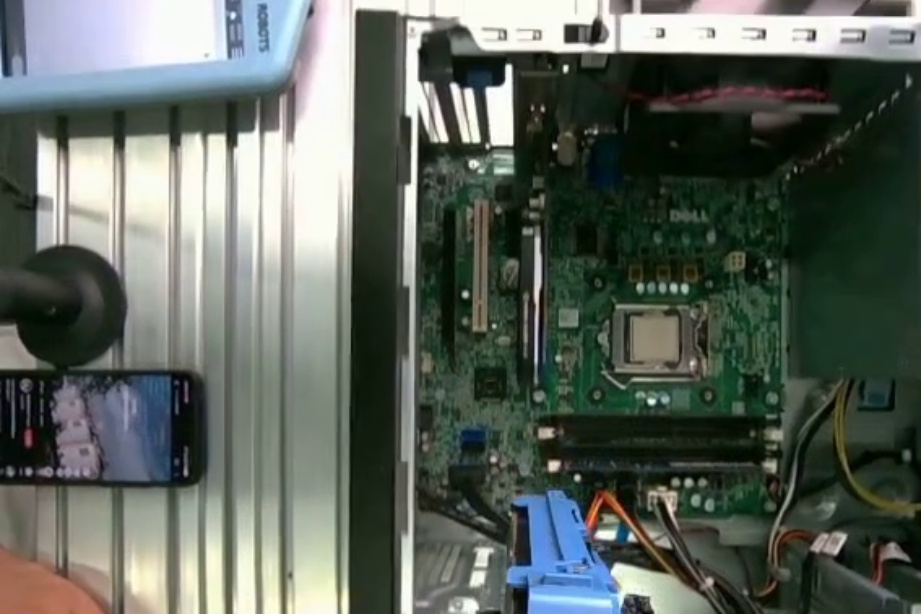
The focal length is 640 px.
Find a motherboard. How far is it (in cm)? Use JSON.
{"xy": [601, 319], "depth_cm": 43.0}
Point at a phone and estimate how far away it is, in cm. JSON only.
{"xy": [82, 428], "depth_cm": 43.2}
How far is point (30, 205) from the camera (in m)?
0.45
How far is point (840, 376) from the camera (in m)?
0.37
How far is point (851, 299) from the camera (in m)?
0.36
